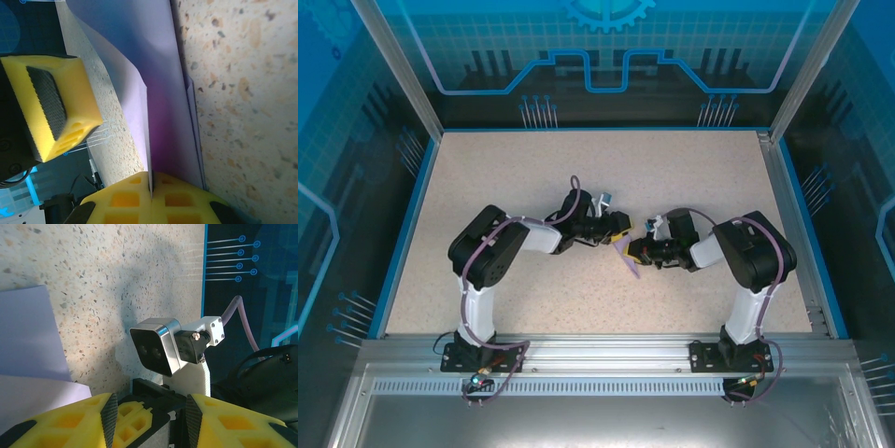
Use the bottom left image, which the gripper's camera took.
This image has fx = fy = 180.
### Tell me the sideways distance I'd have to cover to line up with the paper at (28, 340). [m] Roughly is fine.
left: 0.06 m

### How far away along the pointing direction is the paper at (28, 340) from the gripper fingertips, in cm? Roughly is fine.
1 cm

